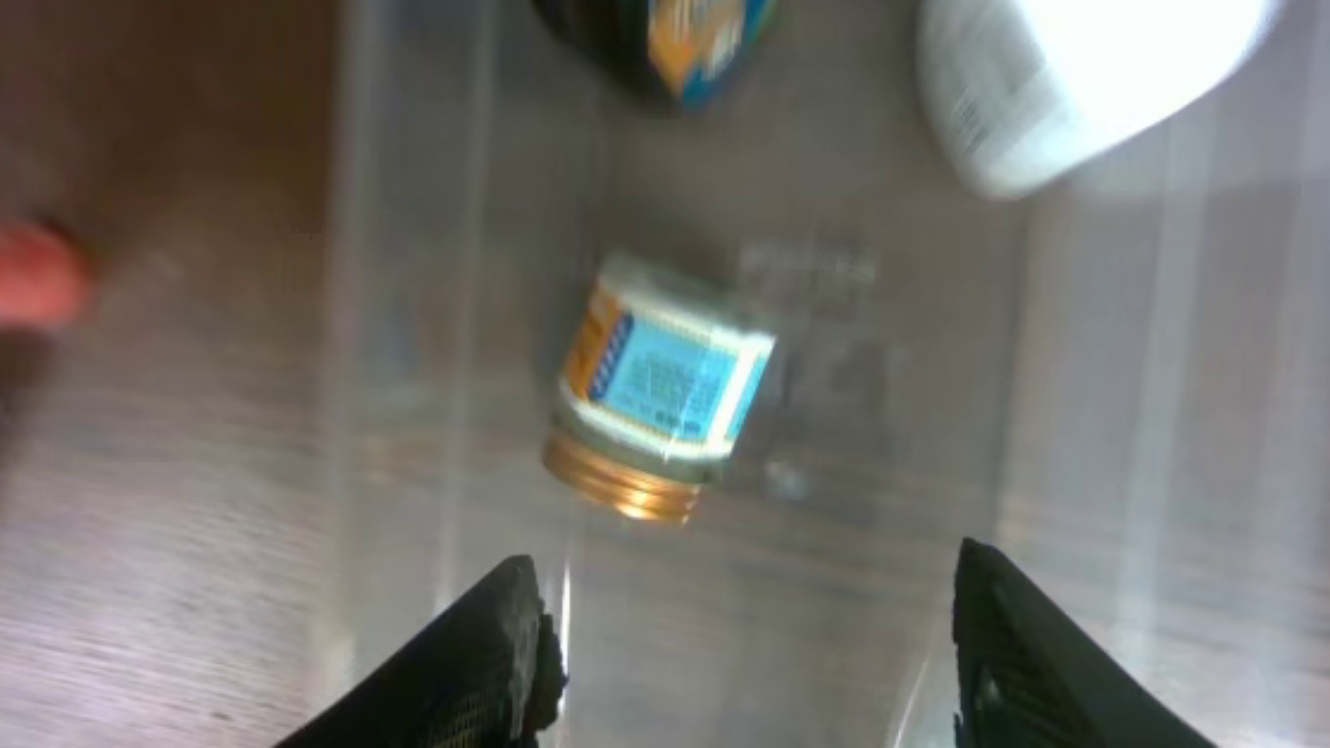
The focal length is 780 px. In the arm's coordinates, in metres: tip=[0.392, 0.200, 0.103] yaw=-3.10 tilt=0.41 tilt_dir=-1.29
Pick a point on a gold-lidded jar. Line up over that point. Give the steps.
Gold-lidded jar: pixel (661, 377)
Where the gripper would land: (760, 436)
Error right in the picture ≈ -0.020 m
Error up in the picture ≈ 0.020 m
Picture right, in the arm's axes = (cos(yaw), sin(yaw)) = (cos(-3.10), sin(-3.10)) = (-0.999, -0.042)
Picture up, in the arm's axes = (-sin(yaw), cos(yaw)) = (0.042, -0.999)
Move = error right · picture right + error up · picture up = -0.020 · (-0.999, -0.042) + 0.020 · (0.042, -0.999) = (0.021, -0.019) m
Target = tip + move = (0.392, 0.200) + (0.021, -0.019) = (0.413, 0.181) m
Length of the move = √(0.021² + (-0.019)²) = 0.028 m
Lined up to begin with (within 0.02 m)? 0.028 ≥ 0.02, so no
